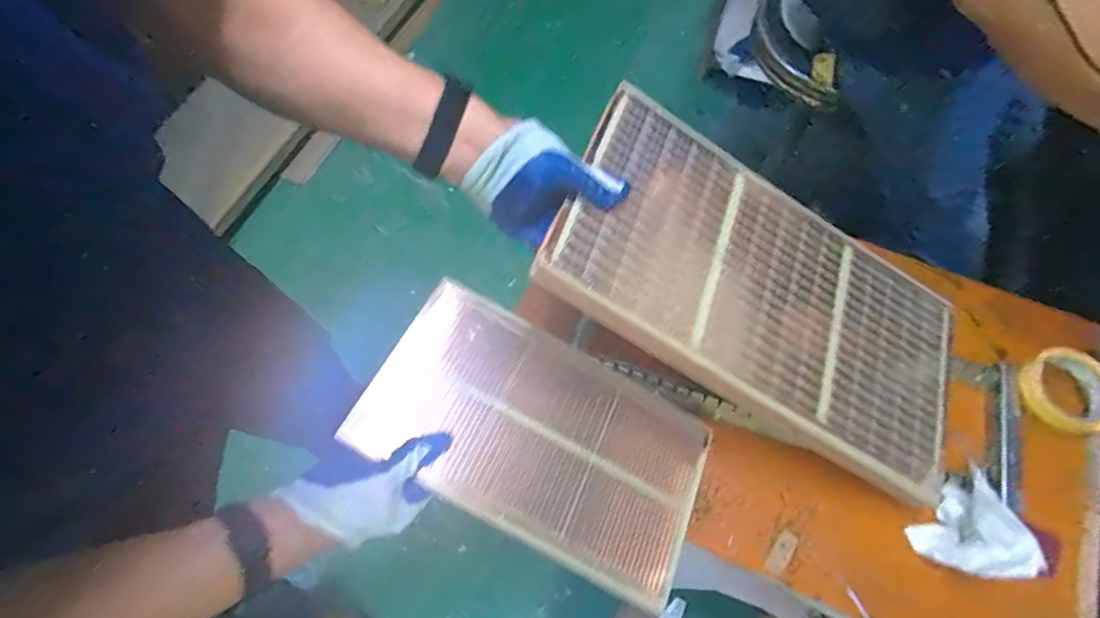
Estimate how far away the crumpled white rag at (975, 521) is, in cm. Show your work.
Endpoints: (948, 479), (1031, 578)
Actual span ≈ 13.4 cm
Span in the image = √((1031 − 948)² + (578 − 479)²) = 129 px
Focal length ≈ 530 px
Distance = focal length × actual span / span in the image = 530 × 13.4 / 129 = 55.1 cm
